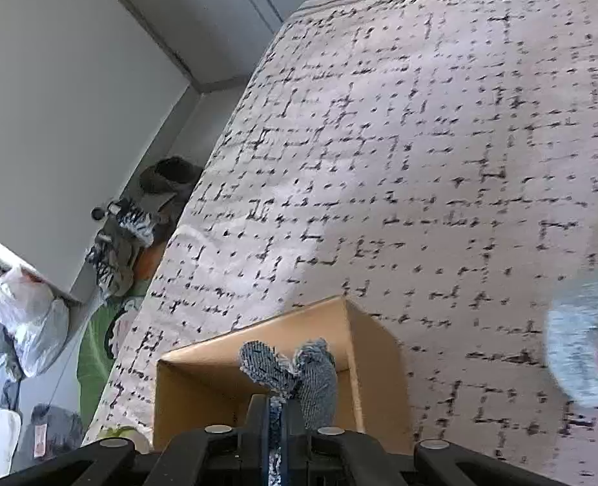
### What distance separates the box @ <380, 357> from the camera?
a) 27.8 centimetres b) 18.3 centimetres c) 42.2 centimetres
a)

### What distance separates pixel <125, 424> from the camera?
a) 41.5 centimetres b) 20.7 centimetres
a)

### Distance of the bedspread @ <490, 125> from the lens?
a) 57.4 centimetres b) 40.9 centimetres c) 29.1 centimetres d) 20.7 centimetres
b)

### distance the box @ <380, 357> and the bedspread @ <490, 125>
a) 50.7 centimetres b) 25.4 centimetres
b)

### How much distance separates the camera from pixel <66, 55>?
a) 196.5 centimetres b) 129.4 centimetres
b)

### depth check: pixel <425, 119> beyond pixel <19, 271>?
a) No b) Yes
a)

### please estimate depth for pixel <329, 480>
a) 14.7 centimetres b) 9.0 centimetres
b)

